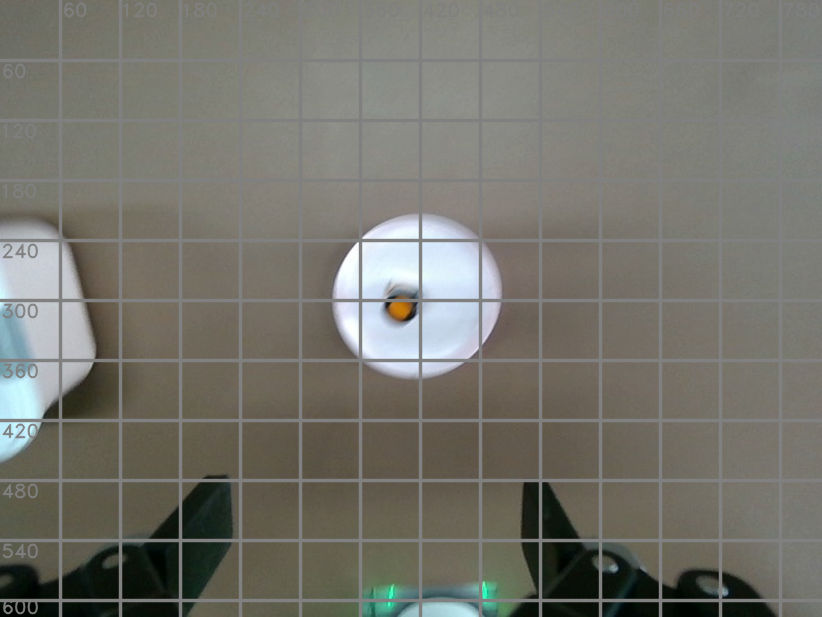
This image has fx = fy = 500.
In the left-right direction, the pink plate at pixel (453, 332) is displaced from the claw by 2.4 inches right.
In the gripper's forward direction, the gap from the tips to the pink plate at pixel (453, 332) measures 16.8 inches.
